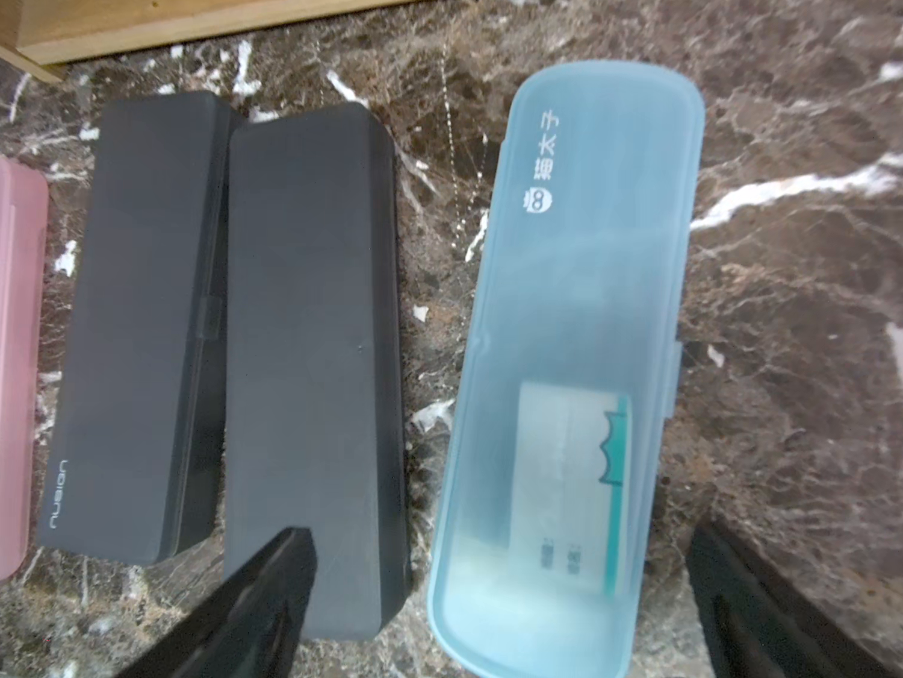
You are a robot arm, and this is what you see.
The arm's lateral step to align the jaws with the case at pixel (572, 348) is 2.8 centimeters right.
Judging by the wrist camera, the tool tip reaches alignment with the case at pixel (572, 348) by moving up.
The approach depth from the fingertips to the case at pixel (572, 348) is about 6.9 centimeters.
